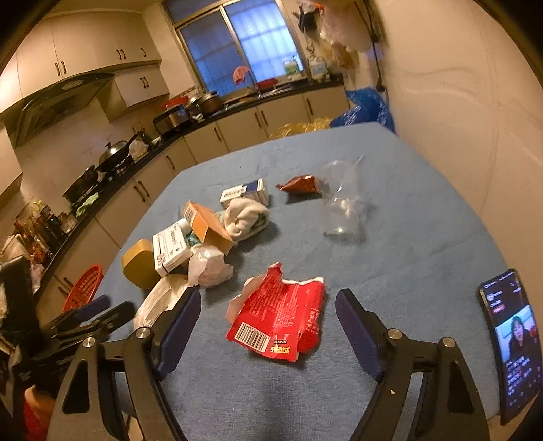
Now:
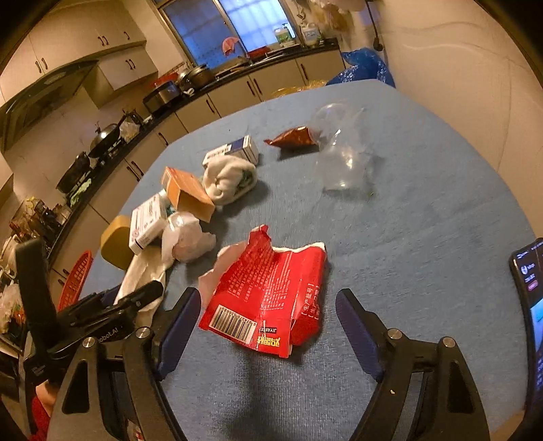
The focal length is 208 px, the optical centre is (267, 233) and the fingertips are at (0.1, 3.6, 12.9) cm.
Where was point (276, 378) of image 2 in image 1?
[284, 379]
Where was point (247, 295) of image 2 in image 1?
[263, 316]
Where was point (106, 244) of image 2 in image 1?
[129, 264]
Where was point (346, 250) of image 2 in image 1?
[340, 284]
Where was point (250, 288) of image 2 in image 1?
[265, 310]
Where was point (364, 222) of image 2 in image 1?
[355, 261]
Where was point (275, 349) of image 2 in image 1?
[285, 355]
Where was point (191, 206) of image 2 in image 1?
[213, 240]
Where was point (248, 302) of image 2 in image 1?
[264, 321]
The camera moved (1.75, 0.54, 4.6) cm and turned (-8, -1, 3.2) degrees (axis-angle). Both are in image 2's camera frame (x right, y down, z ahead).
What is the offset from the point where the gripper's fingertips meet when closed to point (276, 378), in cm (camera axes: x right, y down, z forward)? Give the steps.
In image 1: (284, 379)
Lens distortion: too large to triangulate
Depth ≈ 11.5 cm
Right of the camera ≈ 0.6 cm
Down from the camera ≈ 9.7 cm
Offset = (right, down, depth) - fingertips = (0.6, 9.7, 11.5) - (0.1, 3.6, 12.9) = (0.5, 6.1, -1.4) cm
Would the fingertips close on that exact spot? no
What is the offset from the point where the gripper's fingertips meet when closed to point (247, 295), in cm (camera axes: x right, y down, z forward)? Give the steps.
In image 1: (263, 316)
Lens distortion: small
Without the rotation = (263, 316) rotated by (8, 1, -3.2) degrees = (270, 284)
Parallax in x = 270 - 247 = 23 px
Pixels from centre = 270 - 267 = 3 px
Depth = (focal length * move right - pixels from centre * move ahead) / parallax = (208 * 1.75 - 3 * 4.6) / 23 = (364 - 13.8) / 23 = 350.2 / 23 = 15.2 cm
Right of the camera ≈ -1.5 cm
Down from the camera ≈ 4.7 cm
Offset = (right, down, depth) - fingertips = (-1.5, 4.7, 15.2) - (0.1, 3.6, 12.9) = (-1.6, 1.1, 2.3) cm
Would the fingertips close on that exact spot? no
